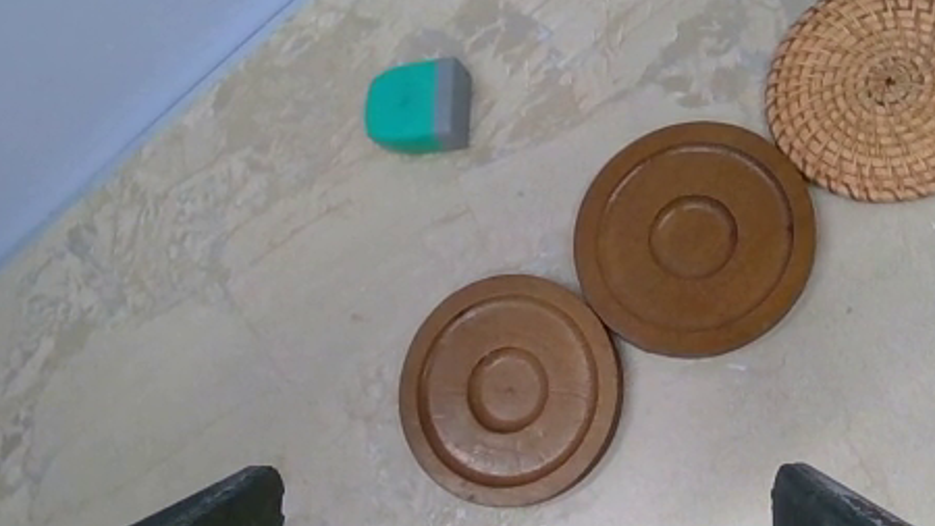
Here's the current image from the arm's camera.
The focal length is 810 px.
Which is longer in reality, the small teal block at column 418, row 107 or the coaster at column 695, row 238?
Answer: the coaster
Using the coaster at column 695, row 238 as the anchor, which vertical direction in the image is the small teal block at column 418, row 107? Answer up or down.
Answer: up
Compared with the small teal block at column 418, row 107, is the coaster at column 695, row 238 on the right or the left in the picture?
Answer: right
